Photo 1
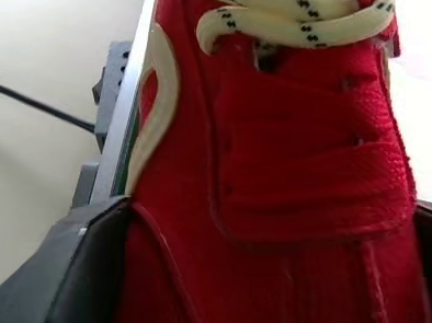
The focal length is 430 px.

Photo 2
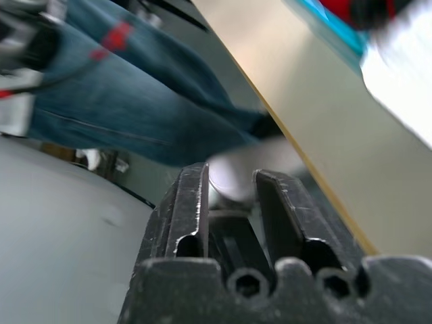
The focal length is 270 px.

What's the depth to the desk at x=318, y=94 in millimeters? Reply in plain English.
I'd estimate 211 mm.
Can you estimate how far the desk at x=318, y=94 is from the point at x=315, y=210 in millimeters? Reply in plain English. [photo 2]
About 166 mm.
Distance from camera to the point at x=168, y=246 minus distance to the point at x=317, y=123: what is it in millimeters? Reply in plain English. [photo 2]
Approximately -145 mm.
